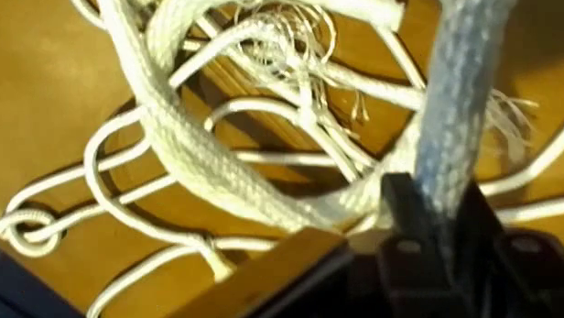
Tell me which of the surface at <121, 305> and the surface at <229, 64> is more distant from the lens. Reply in plain English.

I'd go with the surface at <121, 305>.

distance camera the surface at <98, 14>
Use millimetres. Reply in plain English.

346 mm from the camera.

How far off is the surface at <91, 150> from whoever took this picture in millimetres? Reply in plain English.

The camera is 383 mm from the surface at <91, 150>.

I'd like the distance from the camera to the surface at <152, 118>. Use millimetres. Reply in plain English.

Looks like 348 mm.

Find out if the surface at <244, 101> is farther than 200 mm from the camera
True or false?

True.

